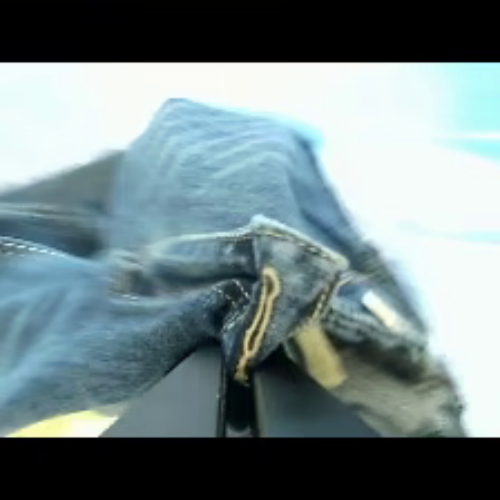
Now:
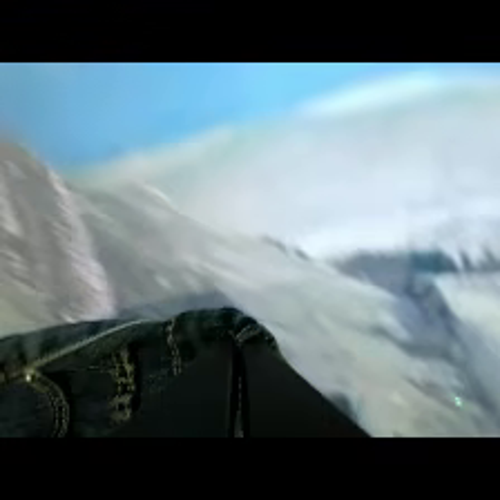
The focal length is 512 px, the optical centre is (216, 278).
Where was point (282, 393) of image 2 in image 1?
on the gripper
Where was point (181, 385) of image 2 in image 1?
on the gripper
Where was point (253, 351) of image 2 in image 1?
on the gripper
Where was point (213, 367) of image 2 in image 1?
on the gripper
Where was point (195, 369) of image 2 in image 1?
on the gripper
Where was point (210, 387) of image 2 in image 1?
on the gripper
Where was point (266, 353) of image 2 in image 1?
on the gripper
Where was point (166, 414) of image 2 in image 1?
on the gripper
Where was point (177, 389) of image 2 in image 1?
on the gripper
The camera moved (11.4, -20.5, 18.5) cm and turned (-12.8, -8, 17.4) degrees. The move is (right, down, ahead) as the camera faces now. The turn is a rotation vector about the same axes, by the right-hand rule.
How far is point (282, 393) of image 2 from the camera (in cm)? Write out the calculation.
In image 1: it moves with the camera, so can't triangulate
Depth ≈ 11.1 cm
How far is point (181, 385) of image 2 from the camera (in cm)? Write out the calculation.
In image 1: it moves with the camera, so can't triangulate
Depth ≈ 12.0 cm
